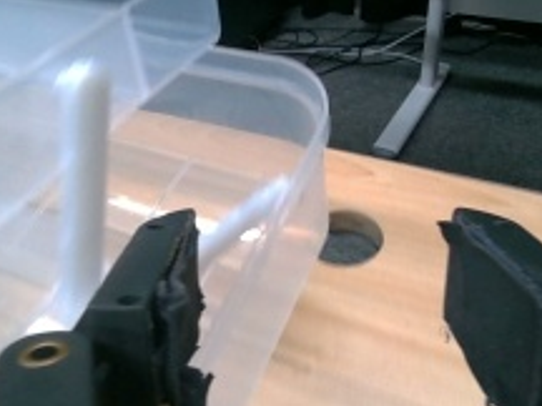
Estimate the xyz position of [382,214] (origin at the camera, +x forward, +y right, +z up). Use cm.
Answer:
(35.6, 7.3, -0.8)

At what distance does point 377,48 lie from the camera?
1855 mm

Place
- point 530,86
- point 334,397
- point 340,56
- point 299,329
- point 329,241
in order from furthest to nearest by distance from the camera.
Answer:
1. point 340,56
2. point 530,86
3. point 329,241
4. point 299,329
5. point 334,397

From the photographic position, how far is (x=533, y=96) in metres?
1.585

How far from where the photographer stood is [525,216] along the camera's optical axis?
0.344 metres

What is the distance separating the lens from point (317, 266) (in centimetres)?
32.6

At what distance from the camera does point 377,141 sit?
4.726ft

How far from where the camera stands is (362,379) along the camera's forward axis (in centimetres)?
27.0

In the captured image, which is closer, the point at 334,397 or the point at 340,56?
the point at 334,397

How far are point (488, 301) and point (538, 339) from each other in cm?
1.4

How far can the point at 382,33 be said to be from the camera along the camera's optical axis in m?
1.939

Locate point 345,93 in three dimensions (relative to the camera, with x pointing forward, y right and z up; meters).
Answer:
(1.673, 0.227, 0.334)

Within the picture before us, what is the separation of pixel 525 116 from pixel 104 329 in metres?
1.641

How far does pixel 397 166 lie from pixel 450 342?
147 millimetres

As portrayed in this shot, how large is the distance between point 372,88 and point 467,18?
0.504 m

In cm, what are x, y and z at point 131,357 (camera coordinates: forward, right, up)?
(6.9, -1.8, -2.0)

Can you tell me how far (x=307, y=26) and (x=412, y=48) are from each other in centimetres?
42.4

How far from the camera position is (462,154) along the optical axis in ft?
4.654

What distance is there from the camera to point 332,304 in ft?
1.002

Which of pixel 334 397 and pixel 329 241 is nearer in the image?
pixel 334 397

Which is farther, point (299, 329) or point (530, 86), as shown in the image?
point (530, 86)

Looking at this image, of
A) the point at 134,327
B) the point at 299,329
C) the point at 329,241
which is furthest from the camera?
the point at 329,241
